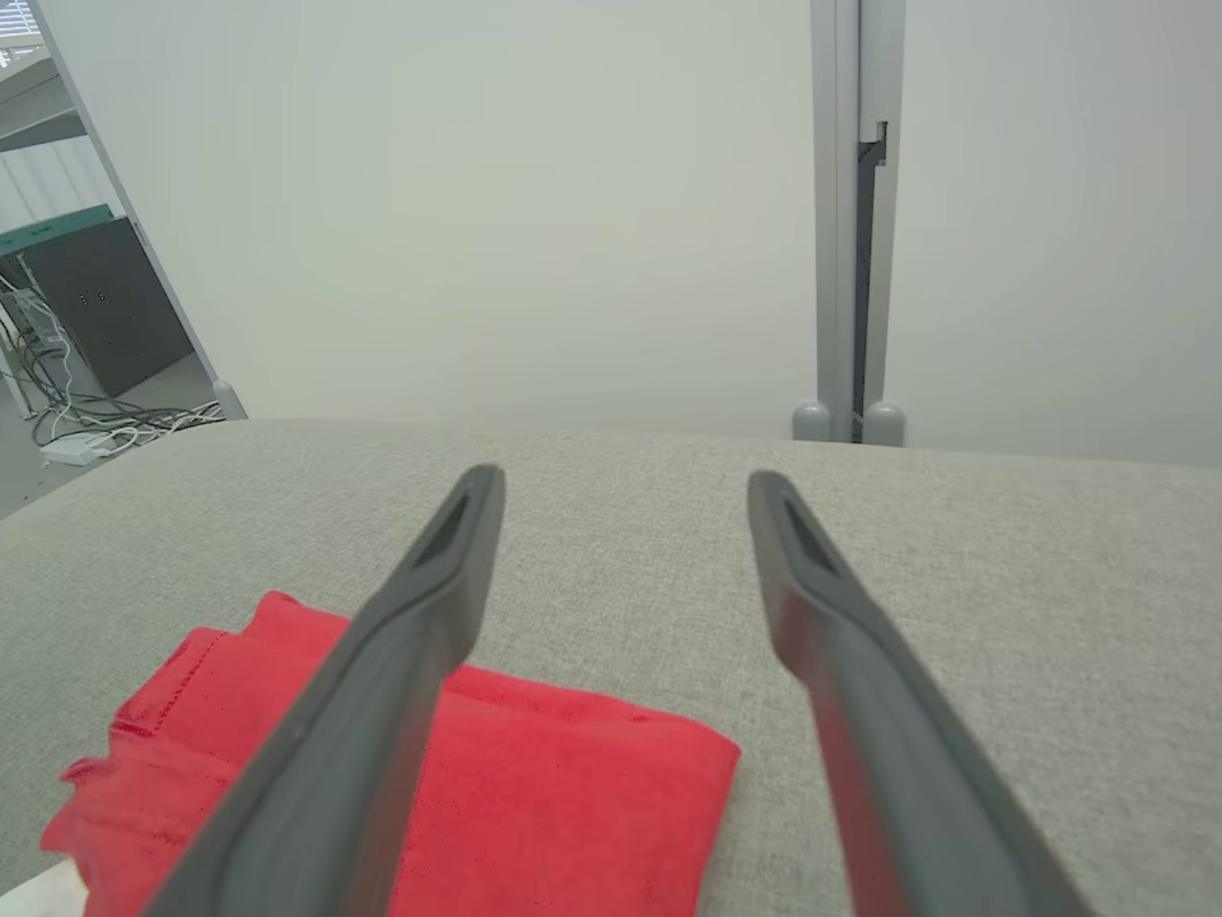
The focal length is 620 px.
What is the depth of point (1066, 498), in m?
0.291
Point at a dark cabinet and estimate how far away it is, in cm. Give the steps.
Position in the image: (106, 305)
Opposite edges: (54, 237), (130, 387)
Apparent span = √((130 - 54)² + (387 - 237)²) = 168 px
Physical span ≈ 46.0 cm
Distance = focal length × physical span / apparent span = 620 × 46.0 / 168 = 169.8 cm
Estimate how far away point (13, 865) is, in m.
0.199
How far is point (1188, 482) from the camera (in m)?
0.297
